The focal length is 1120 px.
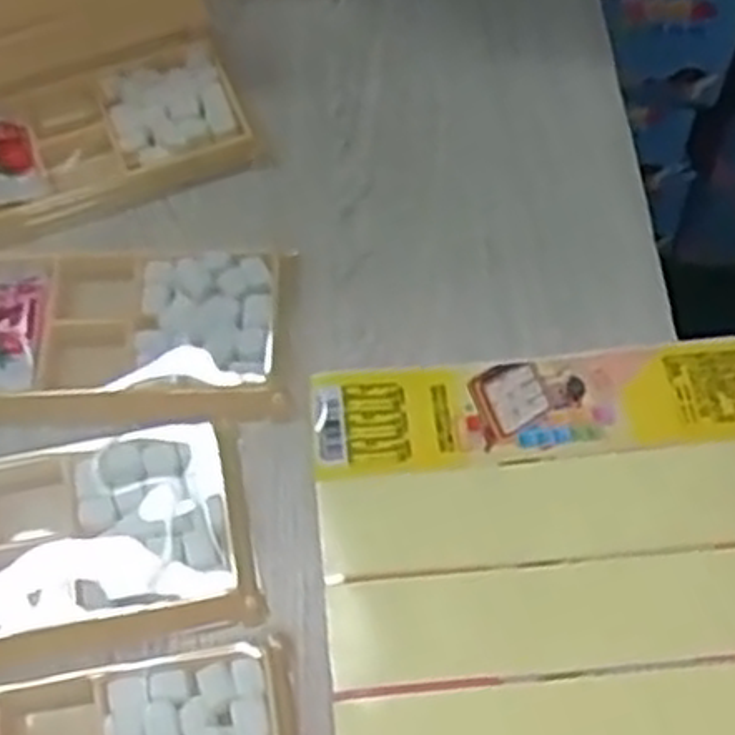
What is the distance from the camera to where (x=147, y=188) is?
489 millimetres

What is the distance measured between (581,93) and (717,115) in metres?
0.597

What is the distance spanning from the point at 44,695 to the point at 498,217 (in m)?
0.263

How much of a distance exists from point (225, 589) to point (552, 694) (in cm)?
11.5

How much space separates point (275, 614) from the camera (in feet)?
1.253

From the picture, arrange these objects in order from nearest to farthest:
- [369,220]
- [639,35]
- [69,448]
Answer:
[69,448]
[369,220]
[639,35]

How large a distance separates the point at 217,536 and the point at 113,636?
0.160 ft

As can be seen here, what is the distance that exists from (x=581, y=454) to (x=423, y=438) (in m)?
0.058

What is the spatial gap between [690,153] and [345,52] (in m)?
0.683

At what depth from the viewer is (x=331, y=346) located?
440mm

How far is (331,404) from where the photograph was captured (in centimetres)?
42.4

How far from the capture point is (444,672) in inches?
14.53

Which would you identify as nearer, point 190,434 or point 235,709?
point 235,709

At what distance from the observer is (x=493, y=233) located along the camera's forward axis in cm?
47.6

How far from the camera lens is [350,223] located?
47.9 centimetres

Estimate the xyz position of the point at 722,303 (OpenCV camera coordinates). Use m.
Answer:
(0.375, -0.068, 1.203)

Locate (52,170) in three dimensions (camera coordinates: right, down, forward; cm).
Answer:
(-13.9, -8.7, 49.2)

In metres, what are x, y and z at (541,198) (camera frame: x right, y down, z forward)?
(0.074, -0.072, 0.483)

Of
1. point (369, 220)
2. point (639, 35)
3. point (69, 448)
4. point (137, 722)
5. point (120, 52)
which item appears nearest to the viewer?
point (137, 722)

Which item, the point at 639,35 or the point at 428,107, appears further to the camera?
the point at 639,35

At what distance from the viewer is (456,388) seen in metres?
0.431

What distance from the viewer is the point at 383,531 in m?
0.397

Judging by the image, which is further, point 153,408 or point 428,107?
point 428,107
